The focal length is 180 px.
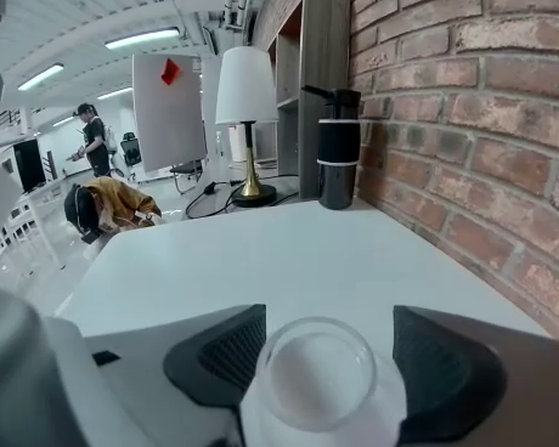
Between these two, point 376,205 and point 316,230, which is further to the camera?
point 376,205

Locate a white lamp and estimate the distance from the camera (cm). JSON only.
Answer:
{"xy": [246, 92], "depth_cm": 36.7}

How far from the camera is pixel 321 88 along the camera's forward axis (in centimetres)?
39.4

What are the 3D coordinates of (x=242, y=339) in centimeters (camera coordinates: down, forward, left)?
(5.1, 7.6, 1.8)

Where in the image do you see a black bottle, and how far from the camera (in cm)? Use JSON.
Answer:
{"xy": [338, 163], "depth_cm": 34.3}

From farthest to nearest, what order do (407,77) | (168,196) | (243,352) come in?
(168,196) > (407,77) > (243,352)

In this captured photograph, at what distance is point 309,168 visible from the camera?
1.610 ft

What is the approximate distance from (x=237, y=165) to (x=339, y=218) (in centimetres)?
72.6

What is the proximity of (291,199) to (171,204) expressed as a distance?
2.848m

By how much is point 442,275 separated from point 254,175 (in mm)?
485

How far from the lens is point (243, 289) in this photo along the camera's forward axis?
0.746 ft

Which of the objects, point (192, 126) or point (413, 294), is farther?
point (192, 126)

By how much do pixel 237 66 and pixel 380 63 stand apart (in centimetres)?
31.9

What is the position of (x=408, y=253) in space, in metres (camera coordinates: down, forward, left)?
(0.050, 0.245, -0.205)

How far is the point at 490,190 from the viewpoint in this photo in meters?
0.140

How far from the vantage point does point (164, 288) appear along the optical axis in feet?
0.776

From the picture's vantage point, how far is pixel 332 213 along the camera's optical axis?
0.388 m

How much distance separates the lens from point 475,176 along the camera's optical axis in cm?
15.8

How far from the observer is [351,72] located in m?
0.376

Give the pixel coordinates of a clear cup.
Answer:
[317, 378]
